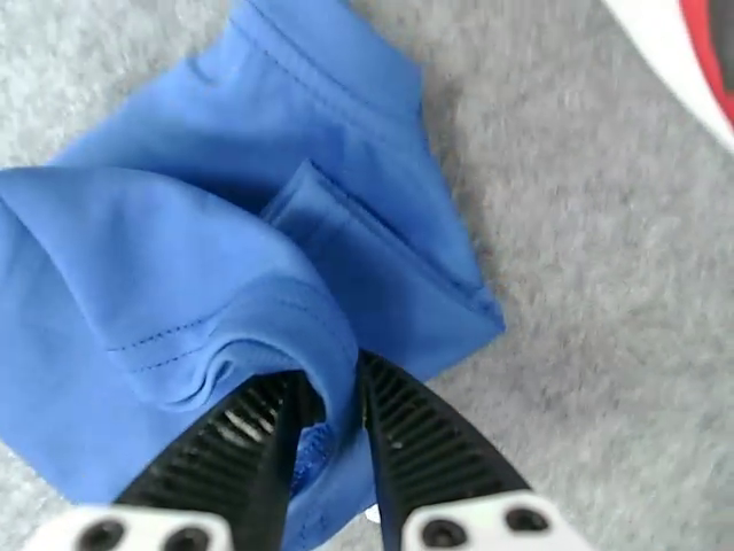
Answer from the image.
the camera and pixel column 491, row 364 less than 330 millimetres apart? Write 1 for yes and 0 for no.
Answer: 1
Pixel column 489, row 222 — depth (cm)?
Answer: roughly 17.9 centimetres
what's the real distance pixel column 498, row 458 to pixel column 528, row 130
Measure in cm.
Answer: roughly 11.8 centimetres
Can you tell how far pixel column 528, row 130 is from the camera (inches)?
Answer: roughly 6.7 inches
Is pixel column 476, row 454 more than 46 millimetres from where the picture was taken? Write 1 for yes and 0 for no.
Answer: 1
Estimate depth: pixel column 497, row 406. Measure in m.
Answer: roughly 0.196 metres
